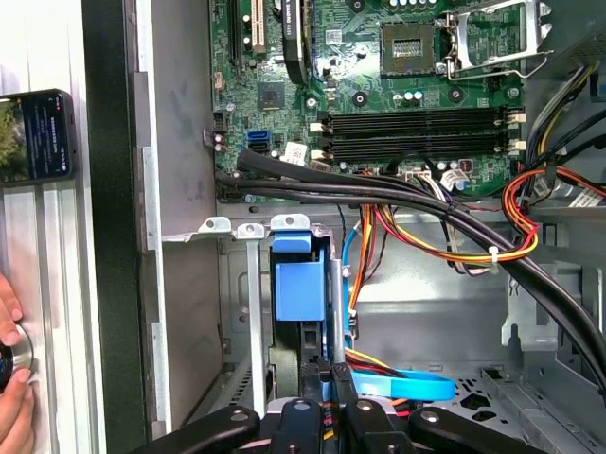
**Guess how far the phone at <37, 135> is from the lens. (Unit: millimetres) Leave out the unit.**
327

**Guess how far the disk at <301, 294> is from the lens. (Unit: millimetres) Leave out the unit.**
167

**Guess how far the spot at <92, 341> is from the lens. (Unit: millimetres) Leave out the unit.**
345

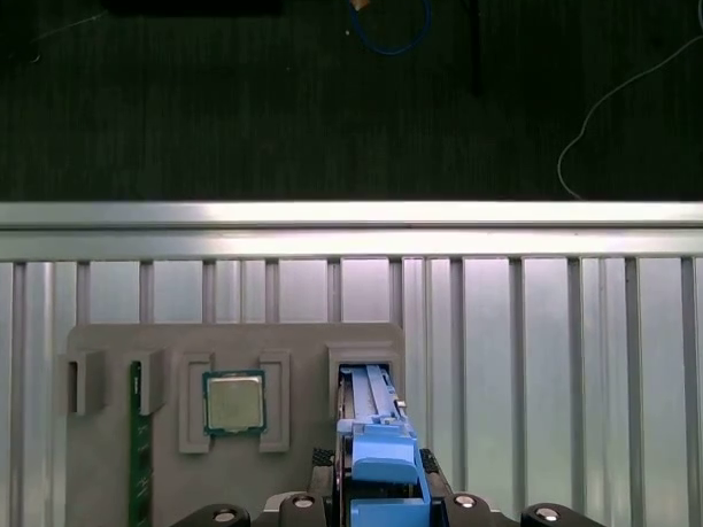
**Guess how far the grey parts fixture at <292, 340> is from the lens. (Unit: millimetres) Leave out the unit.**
279

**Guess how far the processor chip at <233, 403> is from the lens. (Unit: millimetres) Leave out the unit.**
263

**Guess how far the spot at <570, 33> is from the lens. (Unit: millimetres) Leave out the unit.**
1164

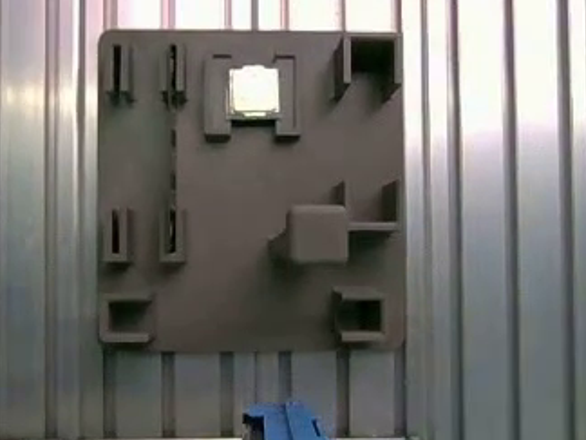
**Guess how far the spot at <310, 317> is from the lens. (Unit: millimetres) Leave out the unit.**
482

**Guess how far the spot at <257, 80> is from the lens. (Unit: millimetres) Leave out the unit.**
478

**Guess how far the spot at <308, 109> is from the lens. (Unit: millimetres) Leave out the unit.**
491

